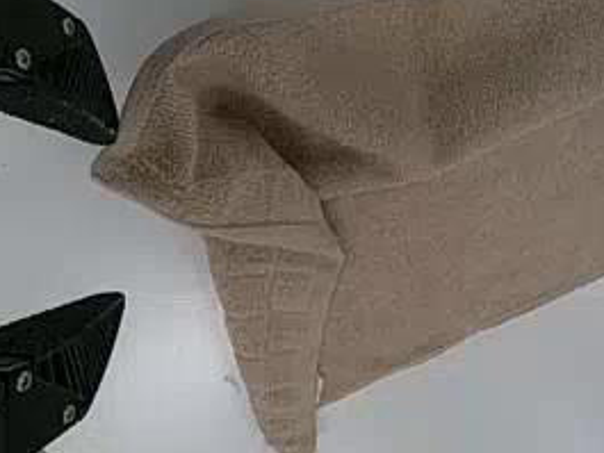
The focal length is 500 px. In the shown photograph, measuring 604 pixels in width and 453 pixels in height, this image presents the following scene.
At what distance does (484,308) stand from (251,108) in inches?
8.71

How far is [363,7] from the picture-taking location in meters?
0.241

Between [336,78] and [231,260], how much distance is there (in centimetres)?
11.7

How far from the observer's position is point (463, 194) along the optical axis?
30.7cm

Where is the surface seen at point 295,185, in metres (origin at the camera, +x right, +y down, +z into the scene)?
(-0.004, -0.022, 0.260)

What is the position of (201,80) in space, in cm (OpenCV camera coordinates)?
(-4.8, -7.0, 23.6)

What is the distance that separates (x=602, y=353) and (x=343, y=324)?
235 mm

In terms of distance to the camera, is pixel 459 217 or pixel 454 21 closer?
pixel 454 21

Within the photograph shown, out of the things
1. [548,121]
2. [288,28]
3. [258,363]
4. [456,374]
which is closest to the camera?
[288,28]

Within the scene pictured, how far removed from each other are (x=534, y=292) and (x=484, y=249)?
0.206 ft

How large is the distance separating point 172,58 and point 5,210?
0.124 m

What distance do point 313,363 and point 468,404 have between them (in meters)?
0.154

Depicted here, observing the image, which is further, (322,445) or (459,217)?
(322,445)

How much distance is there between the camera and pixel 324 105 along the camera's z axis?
0.257m

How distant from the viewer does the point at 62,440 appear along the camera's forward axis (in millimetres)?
343

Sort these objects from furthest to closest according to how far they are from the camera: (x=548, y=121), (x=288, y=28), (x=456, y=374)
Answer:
(x=456, y=374), (x=548, y=121), (x=288, y=28)

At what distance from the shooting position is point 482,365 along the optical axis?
38.8 centimetres

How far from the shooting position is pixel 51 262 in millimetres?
279

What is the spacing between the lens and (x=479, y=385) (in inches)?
15.67

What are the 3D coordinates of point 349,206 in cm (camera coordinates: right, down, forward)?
(2.8, -1.2, 29.5)

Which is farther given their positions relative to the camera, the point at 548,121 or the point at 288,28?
the point at 548,121

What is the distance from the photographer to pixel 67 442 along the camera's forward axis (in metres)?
0.345

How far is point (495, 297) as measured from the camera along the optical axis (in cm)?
35.1
